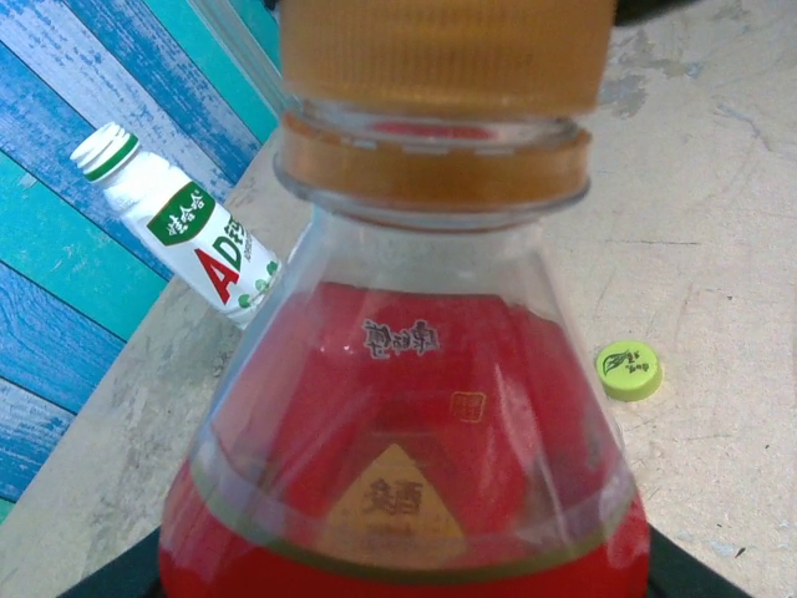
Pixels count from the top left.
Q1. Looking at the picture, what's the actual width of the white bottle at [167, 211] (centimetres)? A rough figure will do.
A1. roughly 5 centimetres

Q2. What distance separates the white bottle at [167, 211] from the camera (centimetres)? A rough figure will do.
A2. roughly 31 centimetres

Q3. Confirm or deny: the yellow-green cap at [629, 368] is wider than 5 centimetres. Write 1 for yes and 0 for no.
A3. 0

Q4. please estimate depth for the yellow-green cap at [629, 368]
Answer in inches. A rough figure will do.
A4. roughly 9 inches

